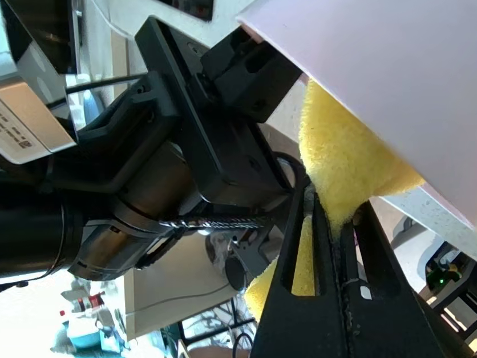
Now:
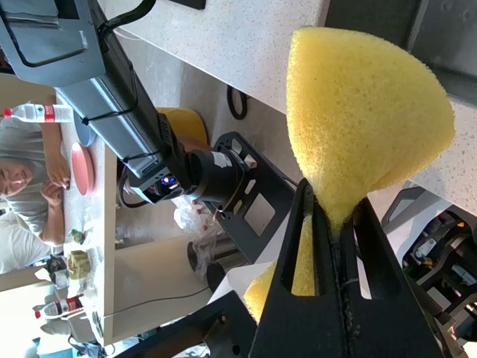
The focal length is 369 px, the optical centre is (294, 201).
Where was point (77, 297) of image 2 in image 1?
[99, 295]
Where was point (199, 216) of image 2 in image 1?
hidden
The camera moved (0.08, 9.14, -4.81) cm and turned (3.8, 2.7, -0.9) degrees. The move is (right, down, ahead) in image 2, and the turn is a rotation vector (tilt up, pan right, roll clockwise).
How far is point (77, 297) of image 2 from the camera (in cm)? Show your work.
Match in image 1: (99, 295)
Lens distortion: small
Corrected for the turn = (99, 295) rotated by (-3.8, -2.7, 0.9) degrees = (70, 321)
Disparity in y = 321 - 297 = 24 px
Pixels from centre = 321 - 201 = 120 px
Depth = (focal length × move down - pixels from centre × move ahead) / disparity = (369 × 9.14 - 120 × (-4.81)) / 24 = (3372.66 - (-577.2)) / 24 = 3949.86 / 24 = 164.6 cm
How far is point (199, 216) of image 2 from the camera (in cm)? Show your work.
Match in image 1: hidden, so can't triangulate
Depth by eye ≈ 216.8 cm
